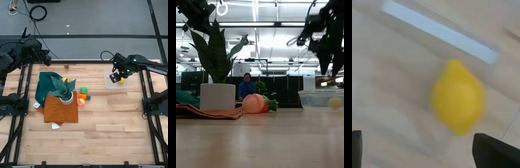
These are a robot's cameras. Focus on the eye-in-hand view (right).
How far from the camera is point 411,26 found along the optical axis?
8.86 inches

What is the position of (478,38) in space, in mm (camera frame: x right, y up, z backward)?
(37, 41, -236)

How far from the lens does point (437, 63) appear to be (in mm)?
231

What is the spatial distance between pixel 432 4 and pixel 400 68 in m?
0.065

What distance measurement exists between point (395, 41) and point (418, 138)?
0.312 feet

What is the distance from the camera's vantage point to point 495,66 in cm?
24.0

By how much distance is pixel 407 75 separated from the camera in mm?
226

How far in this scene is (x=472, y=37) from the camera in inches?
9.25

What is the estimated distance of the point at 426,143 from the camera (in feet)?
0.763

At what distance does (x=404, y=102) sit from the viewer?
22.7cm

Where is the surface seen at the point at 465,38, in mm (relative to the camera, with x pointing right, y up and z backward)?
(26, 41, -234)

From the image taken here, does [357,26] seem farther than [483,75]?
No

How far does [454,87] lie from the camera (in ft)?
0.674

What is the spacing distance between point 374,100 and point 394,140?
0.141 feet

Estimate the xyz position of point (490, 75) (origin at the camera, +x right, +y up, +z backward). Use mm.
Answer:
(50, 7, -240)

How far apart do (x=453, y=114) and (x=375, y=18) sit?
11.2 centimetres

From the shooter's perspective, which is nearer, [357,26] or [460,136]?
[357,26]

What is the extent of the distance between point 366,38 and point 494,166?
0.169 m

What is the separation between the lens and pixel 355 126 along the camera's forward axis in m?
0.220

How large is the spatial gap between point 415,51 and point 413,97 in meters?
0.043
